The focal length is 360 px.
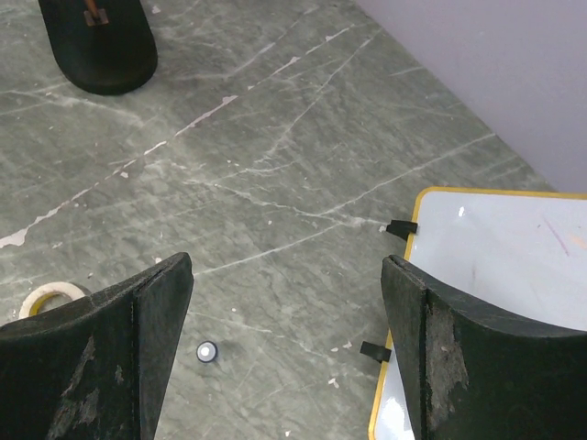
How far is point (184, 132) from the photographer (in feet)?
1.474

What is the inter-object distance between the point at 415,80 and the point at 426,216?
0.241 meters

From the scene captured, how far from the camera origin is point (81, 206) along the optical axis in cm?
39.6

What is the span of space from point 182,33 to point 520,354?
1.835 ft

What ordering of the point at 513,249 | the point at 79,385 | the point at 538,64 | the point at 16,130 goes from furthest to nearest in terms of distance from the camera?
the point at 538,64 → the point at 16,130 → the point at 513,249 → the point at 79,385

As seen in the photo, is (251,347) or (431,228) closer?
(251,347)

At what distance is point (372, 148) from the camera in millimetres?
490

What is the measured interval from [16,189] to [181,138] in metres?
0.185

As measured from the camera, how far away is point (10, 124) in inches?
16.28

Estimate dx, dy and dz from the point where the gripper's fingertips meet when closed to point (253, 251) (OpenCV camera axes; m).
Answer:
(-0.050, 0.022, 0.264)

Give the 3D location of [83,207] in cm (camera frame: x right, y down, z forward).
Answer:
(-24.0, -1.1, 39.7)

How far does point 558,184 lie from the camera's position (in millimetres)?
517

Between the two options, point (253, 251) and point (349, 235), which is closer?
point (253, 251)

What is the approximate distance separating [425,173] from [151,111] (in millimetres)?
367

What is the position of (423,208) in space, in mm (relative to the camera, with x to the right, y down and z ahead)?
(148, -11, 435)

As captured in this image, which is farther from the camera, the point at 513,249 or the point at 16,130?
the point at 16,130

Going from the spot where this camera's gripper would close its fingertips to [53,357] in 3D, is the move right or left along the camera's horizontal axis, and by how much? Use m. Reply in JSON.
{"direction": "left", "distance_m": 0.041}

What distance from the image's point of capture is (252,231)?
16.61 inches

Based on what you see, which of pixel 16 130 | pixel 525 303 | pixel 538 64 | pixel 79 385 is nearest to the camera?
pixel 79 385

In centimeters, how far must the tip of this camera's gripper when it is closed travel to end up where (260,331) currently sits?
26.2

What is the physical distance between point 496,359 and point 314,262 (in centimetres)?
35.6

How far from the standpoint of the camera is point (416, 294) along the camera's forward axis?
109mm

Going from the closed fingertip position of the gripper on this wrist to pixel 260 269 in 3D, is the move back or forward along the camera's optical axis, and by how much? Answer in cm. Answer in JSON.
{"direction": "forward", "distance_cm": 25.8}

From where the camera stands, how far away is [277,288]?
0.404m

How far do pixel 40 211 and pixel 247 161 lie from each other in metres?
0.233

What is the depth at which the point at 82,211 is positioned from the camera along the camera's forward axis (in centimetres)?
39.5

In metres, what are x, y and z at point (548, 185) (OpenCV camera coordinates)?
(0.365, -0.047, 0.524)
